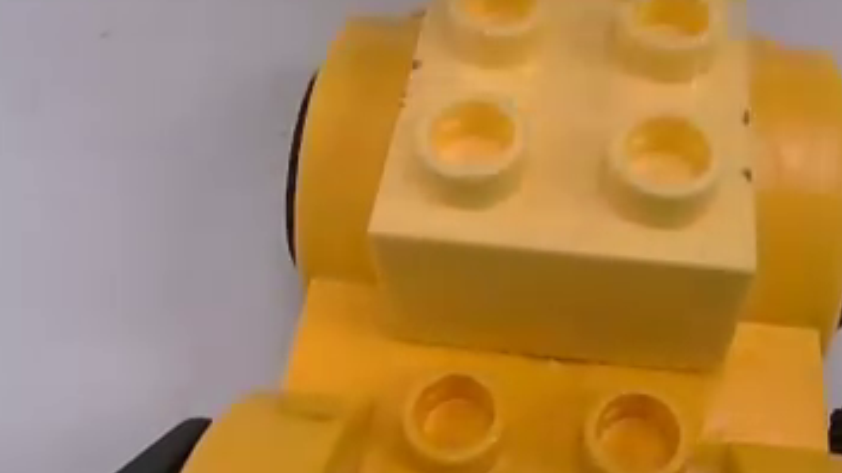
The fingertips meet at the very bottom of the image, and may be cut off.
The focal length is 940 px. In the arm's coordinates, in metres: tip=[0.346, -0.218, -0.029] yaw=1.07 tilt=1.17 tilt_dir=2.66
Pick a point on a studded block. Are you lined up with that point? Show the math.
Studded block: pixel (561, 295)
Going straight down, the gripper lands at: (523, 464)
Offset right in the image ≈ 0.005 m
Offset up in the image ≈ 0.006 m
Image right, in the arm's axes = (cos(yaw), sin(yaw)) = (cos(1.07), sin(1.07)) = (0.480, 0.877)
Image up, in the arm's axes = (-sin(yaw), cos(yaw)) = (-0.877, 0.480)
Move = offset right · image right + offset up · image up = 0.005 · (0.480, 0.877) + 0.006 · (-0.877, 0.480) = (-0.003, 0.007) m
New position = tip + move = (0.346, -0.218) + (-0.003, 0.007) = (0.343, -0.211) m
Distance to move = √((-0.003)² + 0.007²) = 0.008 m
Lined up (within 0.02 m)? 0.008 < 0.02, so yes
